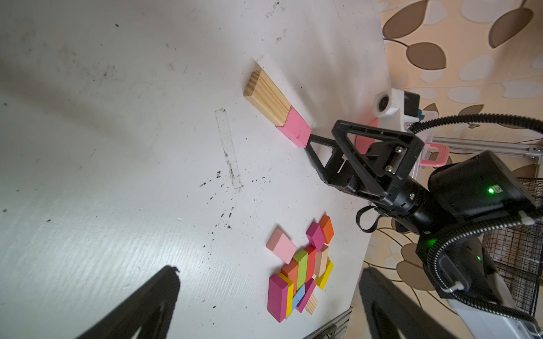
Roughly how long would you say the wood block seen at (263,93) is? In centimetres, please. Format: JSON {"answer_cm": 6.2}
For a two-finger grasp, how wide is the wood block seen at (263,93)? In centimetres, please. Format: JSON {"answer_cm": 3.3}
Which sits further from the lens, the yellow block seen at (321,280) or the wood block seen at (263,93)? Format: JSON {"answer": "yellow block"}
